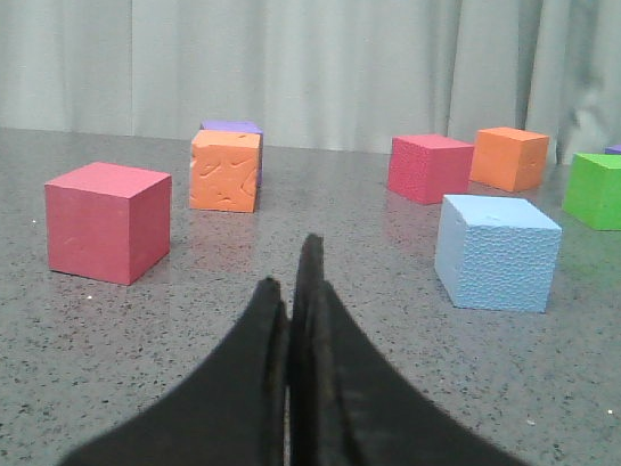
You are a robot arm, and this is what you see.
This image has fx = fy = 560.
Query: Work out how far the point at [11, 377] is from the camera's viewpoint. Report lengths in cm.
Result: 27.0 cm
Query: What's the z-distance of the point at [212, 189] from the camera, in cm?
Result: 50.0 cm
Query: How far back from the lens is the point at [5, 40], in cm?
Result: 72.6 cm
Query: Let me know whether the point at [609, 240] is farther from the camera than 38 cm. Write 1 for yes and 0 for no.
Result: 1
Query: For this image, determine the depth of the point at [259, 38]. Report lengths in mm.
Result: 728 mm
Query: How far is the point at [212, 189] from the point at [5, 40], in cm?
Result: 44.6 cm
